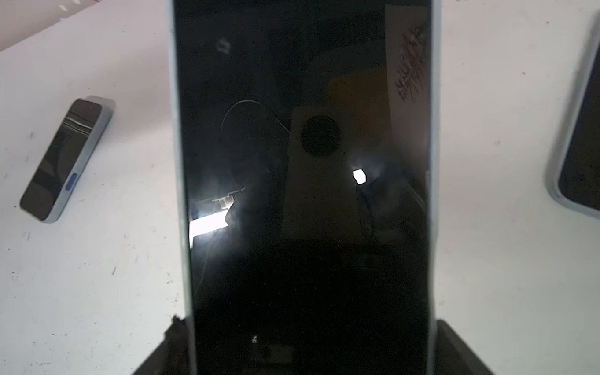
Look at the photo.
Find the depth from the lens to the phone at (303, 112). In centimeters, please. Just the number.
7.8

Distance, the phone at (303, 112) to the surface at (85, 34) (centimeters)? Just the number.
56.7

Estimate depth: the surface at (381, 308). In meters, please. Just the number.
0.085

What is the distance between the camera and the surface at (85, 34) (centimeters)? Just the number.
47.6

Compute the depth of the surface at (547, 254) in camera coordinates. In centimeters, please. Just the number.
18.7

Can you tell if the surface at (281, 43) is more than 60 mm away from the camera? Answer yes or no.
yes

